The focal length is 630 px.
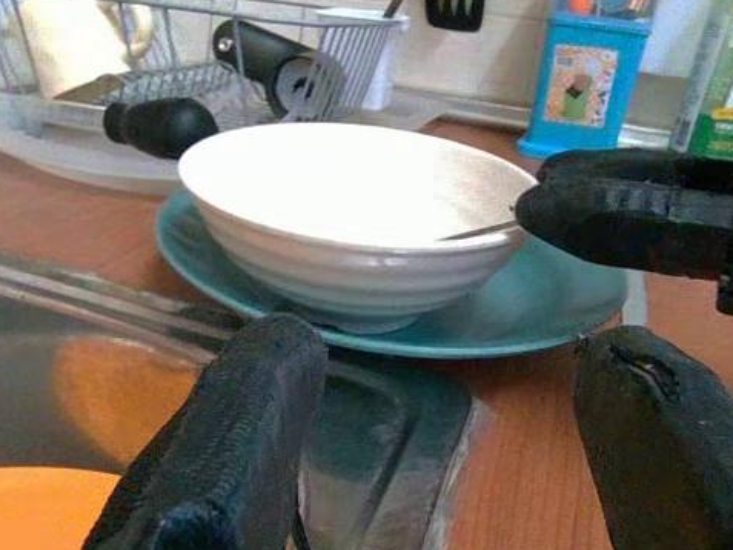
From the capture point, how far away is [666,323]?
34.0 centimetres

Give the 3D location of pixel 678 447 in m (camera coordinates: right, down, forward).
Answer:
(0.035, 0.019, 0.067)

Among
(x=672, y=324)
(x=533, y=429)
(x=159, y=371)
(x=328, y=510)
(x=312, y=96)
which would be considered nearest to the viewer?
(x=328, y=510)

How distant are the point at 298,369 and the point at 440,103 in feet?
2.431

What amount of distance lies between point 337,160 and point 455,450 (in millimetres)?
187

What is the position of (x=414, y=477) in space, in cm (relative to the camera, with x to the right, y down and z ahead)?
(1.7, 7.0, 21.1)

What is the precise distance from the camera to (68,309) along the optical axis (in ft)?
0.987

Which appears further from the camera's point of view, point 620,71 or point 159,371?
point 620,71

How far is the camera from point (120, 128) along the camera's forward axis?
449mm

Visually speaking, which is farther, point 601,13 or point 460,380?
point 601,13

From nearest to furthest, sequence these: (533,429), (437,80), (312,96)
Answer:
(533,429), (312,96), (437,80)

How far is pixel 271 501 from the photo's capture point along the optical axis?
70 millimetres

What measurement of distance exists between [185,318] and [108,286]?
0.055 m

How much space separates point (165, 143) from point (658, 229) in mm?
338

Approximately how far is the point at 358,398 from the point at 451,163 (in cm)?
15.2

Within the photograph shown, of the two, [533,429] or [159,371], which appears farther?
[159,371]

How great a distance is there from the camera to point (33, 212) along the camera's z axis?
406 mm

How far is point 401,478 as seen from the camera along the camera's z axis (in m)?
0.210

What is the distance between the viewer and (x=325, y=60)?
1.974ft

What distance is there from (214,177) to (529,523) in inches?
7.82

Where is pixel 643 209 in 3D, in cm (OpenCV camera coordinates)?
(8.9, -2.1, 19.8)

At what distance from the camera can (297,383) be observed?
0.087 m

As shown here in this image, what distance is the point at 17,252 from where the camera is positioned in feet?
1.155
